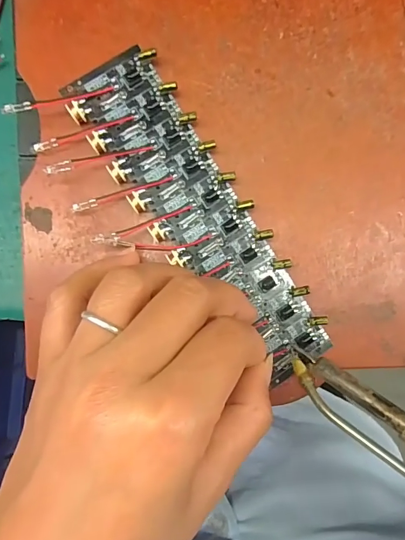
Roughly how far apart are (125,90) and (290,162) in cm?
8.3

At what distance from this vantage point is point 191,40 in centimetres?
19.8

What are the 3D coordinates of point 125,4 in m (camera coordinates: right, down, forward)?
(-0.035, -0.122, 0.198)

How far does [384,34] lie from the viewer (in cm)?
20.0

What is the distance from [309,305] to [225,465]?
0.275 feet

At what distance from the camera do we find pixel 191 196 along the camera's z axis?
19.1 cm

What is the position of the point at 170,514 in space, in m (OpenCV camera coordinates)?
(-0.010, 0.074, 0.119)

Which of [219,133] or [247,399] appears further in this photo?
[219,133]

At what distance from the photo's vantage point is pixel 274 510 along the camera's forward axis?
26.1 centimetres

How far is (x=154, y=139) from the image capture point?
19.2 cm

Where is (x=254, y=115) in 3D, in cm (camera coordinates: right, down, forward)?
(2.5, -7.3, 19.7)

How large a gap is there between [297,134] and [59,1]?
0.404 ft

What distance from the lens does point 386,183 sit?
0.198 meters

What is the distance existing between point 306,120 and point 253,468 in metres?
0.232

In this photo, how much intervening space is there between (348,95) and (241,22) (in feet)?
0.198

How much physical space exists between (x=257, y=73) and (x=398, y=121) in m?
0.072

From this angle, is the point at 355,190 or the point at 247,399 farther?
the point at 355,190

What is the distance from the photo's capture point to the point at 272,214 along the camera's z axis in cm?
19.5

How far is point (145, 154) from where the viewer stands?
19.1 centimetres

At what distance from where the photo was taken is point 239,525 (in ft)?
0.822

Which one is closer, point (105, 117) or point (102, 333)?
point (102, 333)
